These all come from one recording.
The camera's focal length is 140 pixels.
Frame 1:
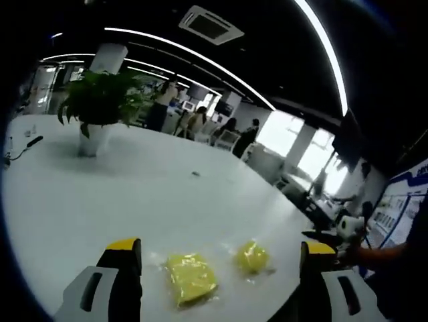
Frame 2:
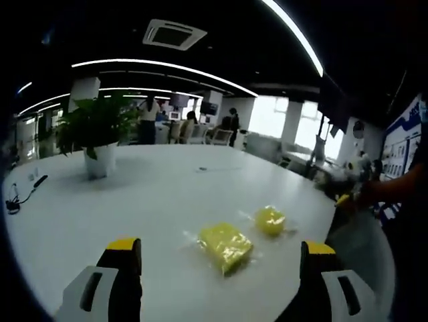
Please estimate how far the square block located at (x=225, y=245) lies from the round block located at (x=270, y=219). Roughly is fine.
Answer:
6 inches.
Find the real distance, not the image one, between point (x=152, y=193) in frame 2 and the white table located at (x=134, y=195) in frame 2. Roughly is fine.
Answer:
2 inches.
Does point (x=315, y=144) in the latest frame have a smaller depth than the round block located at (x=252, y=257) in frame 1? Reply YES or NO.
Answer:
NO.
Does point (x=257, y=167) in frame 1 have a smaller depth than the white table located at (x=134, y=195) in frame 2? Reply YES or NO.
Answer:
NO.
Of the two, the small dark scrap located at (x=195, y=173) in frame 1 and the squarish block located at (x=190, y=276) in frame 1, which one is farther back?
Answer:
The small dark scrap.
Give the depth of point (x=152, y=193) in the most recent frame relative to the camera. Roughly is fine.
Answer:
16 inches.
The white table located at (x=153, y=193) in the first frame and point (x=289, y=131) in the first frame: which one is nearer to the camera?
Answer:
The white table located at (x=153, y=193) in the first frame.
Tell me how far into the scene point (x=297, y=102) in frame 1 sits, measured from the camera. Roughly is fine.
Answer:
147 inches.
